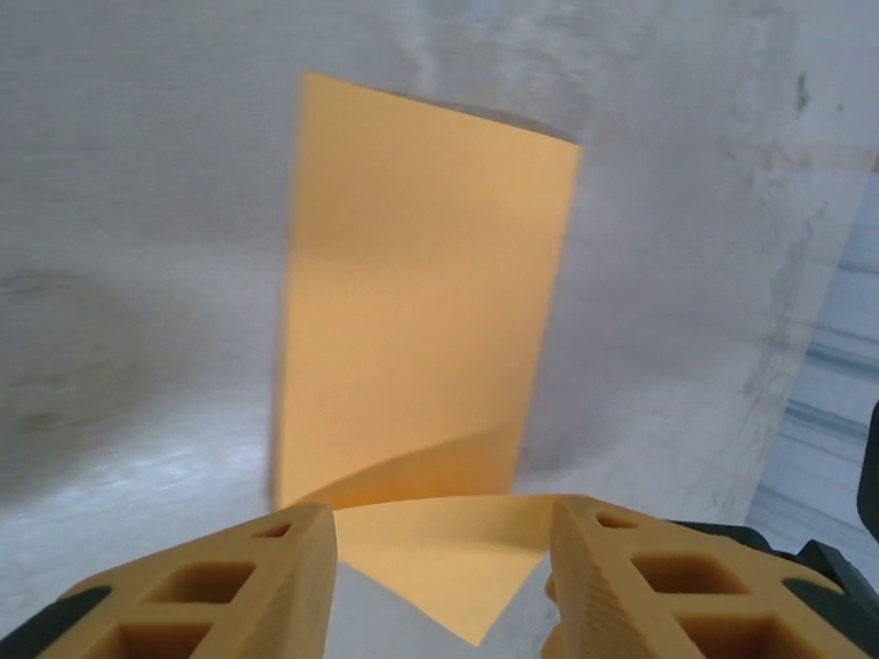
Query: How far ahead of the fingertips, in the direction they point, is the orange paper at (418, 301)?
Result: About 6.3 cm
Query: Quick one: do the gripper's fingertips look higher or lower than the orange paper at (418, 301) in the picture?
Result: Lower
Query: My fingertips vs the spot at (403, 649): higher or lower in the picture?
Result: Higher
